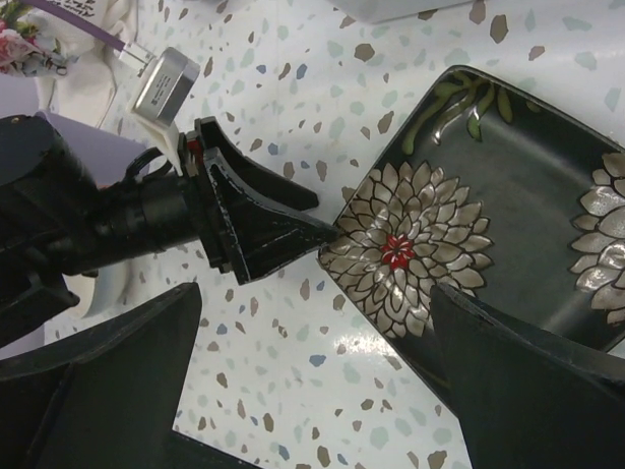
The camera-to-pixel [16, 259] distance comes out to 252 mm.
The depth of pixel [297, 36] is 402 mm.
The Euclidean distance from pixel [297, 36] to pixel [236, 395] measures 384 mm.
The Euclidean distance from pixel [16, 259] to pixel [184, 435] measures 336 mm.
